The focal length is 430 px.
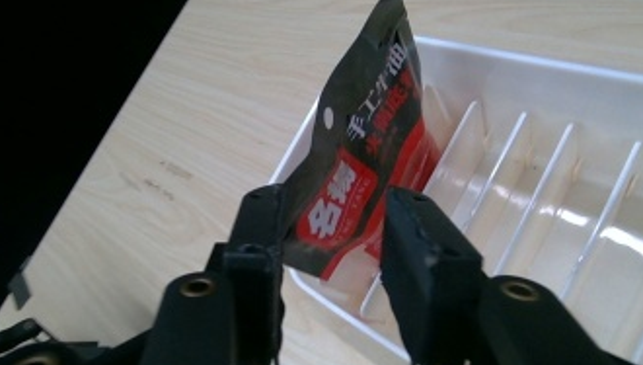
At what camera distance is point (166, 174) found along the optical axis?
403 millimetres

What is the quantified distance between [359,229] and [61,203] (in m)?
0.466

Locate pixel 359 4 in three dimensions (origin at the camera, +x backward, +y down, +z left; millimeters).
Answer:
(-372, -154, -32)

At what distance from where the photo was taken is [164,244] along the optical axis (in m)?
0.370

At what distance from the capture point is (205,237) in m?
0.352

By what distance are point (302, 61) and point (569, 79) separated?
236mm

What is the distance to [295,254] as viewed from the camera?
0.170 metres

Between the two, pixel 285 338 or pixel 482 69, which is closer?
pixel 482 69

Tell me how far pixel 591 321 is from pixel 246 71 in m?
0.329

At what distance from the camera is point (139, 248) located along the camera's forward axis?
0.383 m

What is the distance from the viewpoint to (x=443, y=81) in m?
0.233

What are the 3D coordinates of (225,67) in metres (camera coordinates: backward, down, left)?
(-0.421, -0.116, 0.097)

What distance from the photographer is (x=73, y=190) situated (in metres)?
0.462

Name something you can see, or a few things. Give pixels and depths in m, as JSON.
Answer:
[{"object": "white slotted tray", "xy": [562, 65], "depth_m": 0.182}]

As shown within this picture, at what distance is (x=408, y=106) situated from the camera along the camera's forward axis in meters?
0.197

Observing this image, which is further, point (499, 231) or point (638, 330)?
point (499, 231)

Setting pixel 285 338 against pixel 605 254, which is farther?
pixel 285 338

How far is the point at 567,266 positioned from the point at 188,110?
13.68 inches
